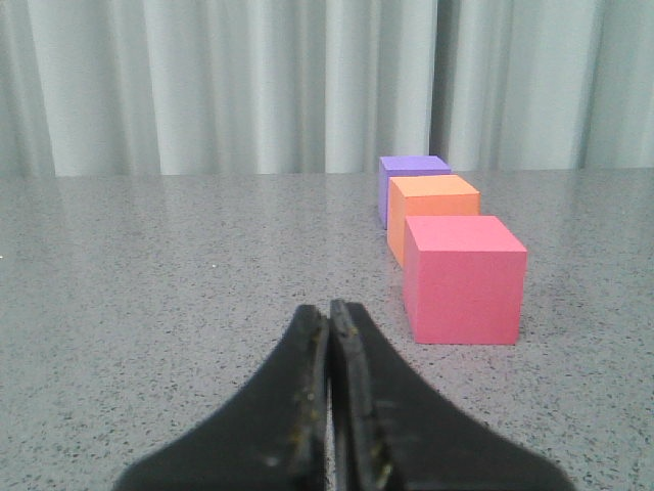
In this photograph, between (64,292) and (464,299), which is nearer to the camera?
(464,299)

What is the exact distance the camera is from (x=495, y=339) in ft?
0.97

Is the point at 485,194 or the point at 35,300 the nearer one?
the point at 35,300

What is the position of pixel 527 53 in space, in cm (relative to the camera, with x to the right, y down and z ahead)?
(27.5, -23.2, 69.5)

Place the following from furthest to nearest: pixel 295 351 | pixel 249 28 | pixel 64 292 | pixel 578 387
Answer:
pixel 249 28, pixel 64 292, pixel 578 387, pixel 295 351

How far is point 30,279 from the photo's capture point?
1.278ft

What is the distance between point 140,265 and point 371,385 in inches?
14.54

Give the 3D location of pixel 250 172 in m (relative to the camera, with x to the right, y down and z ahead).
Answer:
(-0.112, -0.074, 0.732)

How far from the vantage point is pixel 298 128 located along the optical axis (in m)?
0.73

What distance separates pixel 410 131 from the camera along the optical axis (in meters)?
0.71

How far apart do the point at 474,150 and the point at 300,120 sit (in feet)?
0.83

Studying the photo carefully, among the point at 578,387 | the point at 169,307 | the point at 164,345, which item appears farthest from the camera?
the point at 169,307

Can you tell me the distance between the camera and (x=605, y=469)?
0.691 feet

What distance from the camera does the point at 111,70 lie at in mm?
692

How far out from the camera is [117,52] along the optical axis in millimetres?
689

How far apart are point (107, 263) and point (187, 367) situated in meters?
0.18

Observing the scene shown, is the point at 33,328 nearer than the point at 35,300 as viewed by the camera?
Yes

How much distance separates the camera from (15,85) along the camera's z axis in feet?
2.25

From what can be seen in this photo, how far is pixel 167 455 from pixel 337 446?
0.167 ft

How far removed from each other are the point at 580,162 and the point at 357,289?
1.745 ft

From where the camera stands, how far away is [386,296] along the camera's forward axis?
35.6cm

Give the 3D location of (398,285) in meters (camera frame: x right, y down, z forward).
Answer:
(0.052, 0.047, 0.372)

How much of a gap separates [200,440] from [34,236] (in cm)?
49.3
